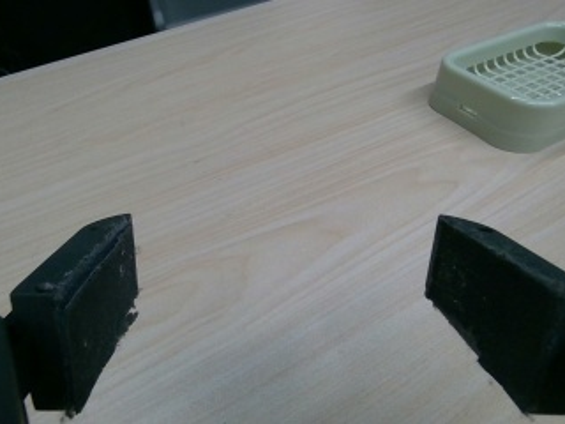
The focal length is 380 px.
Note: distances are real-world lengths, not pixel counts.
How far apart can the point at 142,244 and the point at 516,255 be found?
189mm

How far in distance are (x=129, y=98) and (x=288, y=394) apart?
28.4cm

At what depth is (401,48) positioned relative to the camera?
36.7 centimetres

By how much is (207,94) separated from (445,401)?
0.914 feet

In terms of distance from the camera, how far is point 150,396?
0.527 feet

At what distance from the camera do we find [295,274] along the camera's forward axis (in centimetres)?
20.1

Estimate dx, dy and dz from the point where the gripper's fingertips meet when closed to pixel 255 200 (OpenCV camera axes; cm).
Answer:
(-1.7, -1.5, 12.5)

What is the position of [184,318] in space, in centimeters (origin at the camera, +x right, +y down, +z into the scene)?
(-4.9, 5.3, 18.5)

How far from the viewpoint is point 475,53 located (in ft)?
0.948

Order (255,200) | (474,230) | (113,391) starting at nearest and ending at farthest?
(474,230) → (113,391) → (255,200)

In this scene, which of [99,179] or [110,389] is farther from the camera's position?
[99,179]

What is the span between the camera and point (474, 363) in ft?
0.552

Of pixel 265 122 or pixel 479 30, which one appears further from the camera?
pixel 479 30

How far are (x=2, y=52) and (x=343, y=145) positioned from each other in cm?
122.7

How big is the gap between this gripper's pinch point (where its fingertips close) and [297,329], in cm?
8.2

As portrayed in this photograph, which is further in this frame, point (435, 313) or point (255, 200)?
point (255, 200)

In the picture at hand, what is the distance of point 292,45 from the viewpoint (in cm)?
38.4

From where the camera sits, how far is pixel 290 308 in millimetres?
188

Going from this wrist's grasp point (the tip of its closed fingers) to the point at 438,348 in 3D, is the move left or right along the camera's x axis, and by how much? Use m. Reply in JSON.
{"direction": "right", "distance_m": 0.068}

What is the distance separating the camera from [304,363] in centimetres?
17.0

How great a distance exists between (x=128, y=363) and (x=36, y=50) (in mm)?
1222

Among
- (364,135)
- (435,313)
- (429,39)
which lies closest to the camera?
(435,313)

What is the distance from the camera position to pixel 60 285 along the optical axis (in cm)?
6.3

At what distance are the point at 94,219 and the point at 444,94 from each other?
10.05 inches

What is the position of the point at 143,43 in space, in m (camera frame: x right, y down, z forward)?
(-0.154, -0.187, 0.411)

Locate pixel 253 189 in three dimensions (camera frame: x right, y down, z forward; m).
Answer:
(-0.019, -0.014, 0.245)

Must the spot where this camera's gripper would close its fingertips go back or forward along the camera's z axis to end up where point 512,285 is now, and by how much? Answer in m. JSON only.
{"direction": "back", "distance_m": 0.037}
